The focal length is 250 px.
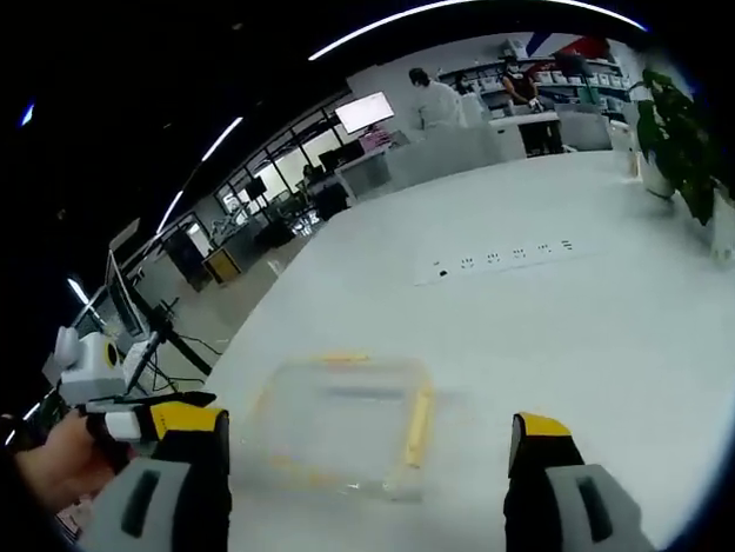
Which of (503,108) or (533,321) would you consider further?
(503,108)

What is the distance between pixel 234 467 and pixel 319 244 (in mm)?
693

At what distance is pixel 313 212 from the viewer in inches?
181.21

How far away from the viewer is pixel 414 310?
0.339 metres

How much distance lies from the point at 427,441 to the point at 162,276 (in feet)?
20.675

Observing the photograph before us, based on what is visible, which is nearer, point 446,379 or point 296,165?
point 446,379

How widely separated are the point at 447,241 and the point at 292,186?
5324 millimetres

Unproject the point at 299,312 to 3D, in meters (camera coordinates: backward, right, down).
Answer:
(-0.487, -0.139, 0.073)

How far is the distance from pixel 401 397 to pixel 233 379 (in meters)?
0.349

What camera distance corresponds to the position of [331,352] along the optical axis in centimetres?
34.6

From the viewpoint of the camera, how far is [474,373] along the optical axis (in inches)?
8.58

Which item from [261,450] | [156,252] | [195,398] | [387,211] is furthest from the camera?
[156,252]

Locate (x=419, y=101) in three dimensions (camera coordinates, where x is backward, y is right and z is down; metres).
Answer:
(-1.718, 0.438, -1.513)

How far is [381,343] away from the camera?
31.5 cm

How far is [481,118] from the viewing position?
244.2 centimetres

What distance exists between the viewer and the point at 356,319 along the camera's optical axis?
382mm

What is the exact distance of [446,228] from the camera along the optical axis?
1.613ft
